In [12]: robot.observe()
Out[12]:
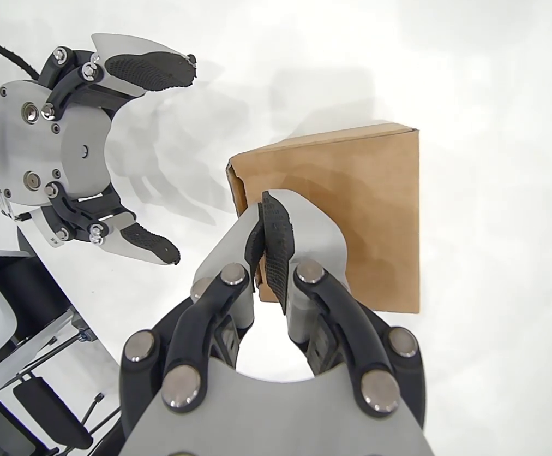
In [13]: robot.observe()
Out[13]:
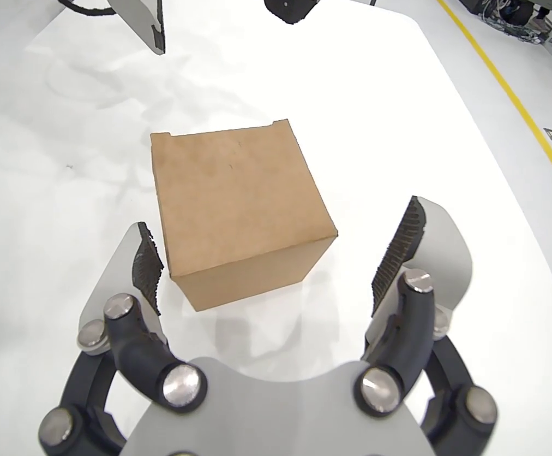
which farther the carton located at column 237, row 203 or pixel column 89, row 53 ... pixel column 89, row 53
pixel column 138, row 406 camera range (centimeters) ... 16
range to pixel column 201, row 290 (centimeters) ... 14
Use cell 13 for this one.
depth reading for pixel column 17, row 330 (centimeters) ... 17
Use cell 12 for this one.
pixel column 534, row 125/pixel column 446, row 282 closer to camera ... pixel column 534, row 125
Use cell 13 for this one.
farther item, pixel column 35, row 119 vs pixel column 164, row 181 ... pixel column 35, row 119
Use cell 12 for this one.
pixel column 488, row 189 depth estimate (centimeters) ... 16
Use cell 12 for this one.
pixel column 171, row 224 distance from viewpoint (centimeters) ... 25
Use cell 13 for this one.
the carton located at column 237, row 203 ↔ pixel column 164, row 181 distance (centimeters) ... 4
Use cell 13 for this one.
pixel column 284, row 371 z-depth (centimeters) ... 18
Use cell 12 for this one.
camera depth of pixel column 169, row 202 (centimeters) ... 24
